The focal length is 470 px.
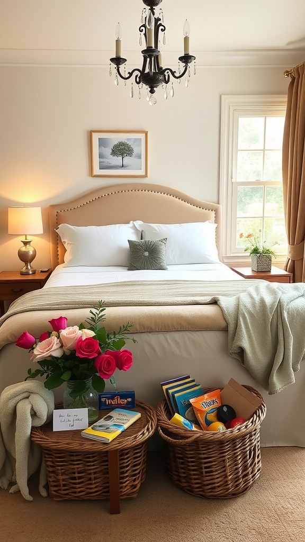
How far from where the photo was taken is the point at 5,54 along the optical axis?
415 centimetres

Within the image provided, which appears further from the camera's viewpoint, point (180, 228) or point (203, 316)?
point (180, 228)

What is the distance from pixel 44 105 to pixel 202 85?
149cm

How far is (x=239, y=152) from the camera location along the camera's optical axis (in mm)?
4617

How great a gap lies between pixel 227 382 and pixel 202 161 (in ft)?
9.01

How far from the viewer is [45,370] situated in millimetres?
2012

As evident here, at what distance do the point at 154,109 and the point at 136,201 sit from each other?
2.89ft

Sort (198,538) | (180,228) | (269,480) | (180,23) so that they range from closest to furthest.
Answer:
(198,538)
(269,480)
(180,23)
(180,228)

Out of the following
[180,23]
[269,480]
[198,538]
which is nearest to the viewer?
[198,538]

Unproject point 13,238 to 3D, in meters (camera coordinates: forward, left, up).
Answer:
(4.48, 1.33, 0.31)

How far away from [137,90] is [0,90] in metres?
1.25

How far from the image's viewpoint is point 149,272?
3.76 meters

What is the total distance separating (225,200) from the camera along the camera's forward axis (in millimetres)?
4637

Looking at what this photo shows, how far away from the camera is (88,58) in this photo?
13.9 feet

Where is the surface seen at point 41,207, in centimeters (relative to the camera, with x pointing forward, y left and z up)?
(442, 105, 60)

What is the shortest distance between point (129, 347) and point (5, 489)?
0.84 m

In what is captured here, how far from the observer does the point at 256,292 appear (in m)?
2.53

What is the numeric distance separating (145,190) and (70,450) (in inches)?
119

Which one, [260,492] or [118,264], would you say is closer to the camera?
[260,492]

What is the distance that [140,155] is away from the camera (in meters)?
4.47

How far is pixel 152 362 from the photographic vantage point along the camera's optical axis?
7.47 feet

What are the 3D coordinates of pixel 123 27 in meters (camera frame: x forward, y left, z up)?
(3.60, 0.23, 1.87)

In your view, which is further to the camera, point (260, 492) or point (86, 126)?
point (86, 126)
